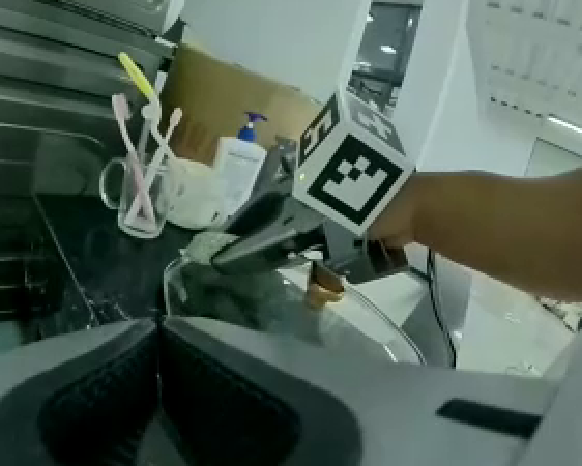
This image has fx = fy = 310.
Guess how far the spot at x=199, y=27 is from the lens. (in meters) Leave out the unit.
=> 1.587
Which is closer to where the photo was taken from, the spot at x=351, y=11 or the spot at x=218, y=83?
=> spot at x=218, y=83
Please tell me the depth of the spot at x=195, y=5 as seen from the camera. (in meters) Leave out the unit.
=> 1.590
